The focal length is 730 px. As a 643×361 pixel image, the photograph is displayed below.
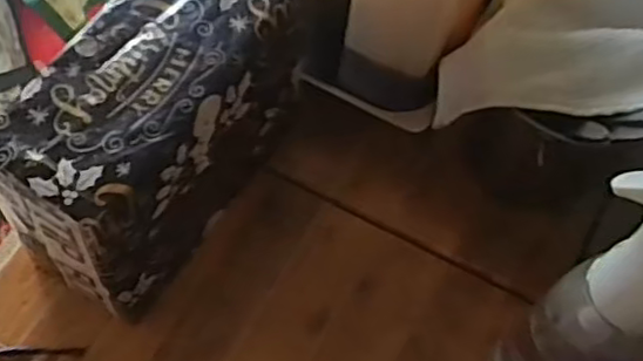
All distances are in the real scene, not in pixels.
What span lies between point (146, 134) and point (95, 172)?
0.040 m

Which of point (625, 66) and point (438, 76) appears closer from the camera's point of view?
point (625, 66)

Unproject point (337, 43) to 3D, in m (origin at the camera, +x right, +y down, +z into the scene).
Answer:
(0.012, -0.116, 0.644)

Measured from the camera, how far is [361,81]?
66.7 centimetres

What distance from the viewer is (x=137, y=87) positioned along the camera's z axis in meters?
0.457

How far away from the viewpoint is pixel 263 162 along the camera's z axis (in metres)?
0.620

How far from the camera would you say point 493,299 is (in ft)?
2.008

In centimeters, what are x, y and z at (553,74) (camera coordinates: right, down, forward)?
(15.6, -7.1, 52.8)

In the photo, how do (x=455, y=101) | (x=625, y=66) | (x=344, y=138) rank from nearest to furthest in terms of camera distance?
(x=625, y=66) → (x=455, y=101) → (x=344, y=138)

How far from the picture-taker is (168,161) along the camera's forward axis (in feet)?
1.479

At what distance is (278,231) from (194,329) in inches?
4.52

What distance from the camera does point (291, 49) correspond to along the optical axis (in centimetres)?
55.6

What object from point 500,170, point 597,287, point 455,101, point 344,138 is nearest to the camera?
point 597,287

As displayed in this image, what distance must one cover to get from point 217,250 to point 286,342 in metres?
0.095

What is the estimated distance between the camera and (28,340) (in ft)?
1.764

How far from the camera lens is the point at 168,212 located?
488mm

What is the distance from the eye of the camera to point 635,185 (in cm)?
36.6

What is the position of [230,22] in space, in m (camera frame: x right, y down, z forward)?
(-0.061, -0.103, 0.489)

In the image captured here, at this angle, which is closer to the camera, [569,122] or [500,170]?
[569,122]

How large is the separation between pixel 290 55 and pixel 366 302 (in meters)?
0.203

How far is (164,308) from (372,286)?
0.168 metres

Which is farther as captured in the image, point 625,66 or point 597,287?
point 625,66

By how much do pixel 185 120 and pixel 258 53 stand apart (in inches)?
2.97
